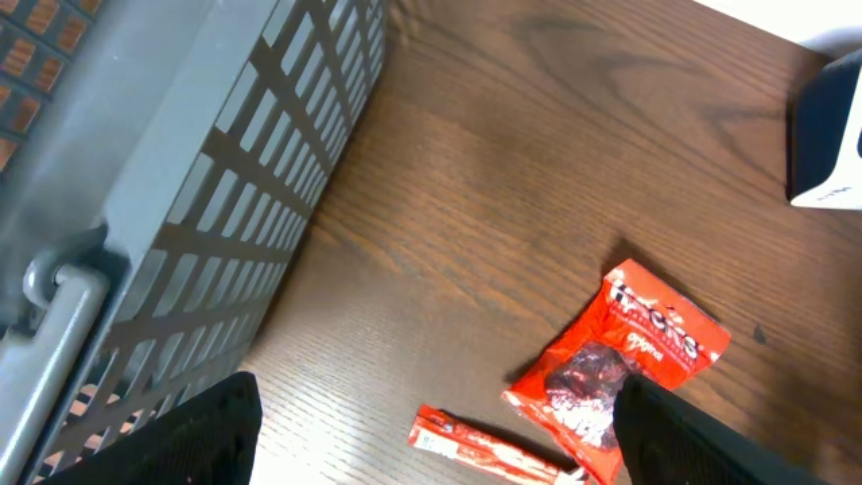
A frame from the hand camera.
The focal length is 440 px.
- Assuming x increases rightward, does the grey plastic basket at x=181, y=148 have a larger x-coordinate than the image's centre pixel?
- No
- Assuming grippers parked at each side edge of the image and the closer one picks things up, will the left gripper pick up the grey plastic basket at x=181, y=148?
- Yes
